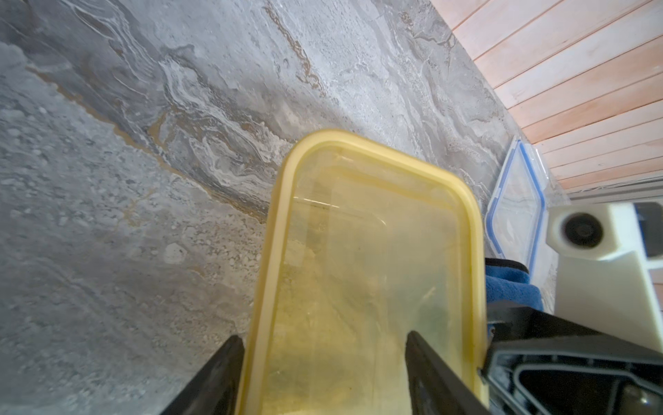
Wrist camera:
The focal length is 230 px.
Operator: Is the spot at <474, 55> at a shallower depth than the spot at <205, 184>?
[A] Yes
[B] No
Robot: [B] No
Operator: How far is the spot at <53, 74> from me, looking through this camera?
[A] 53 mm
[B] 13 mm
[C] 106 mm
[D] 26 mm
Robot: [C] 106 mm
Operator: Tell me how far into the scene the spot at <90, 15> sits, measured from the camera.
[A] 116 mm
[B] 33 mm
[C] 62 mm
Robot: [A] 116 mm
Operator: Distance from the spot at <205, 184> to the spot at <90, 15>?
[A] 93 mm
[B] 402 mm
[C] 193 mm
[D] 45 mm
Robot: [A] 93 mm
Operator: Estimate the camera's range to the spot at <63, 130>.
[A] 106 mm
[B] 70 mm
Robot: [A] 106 mm
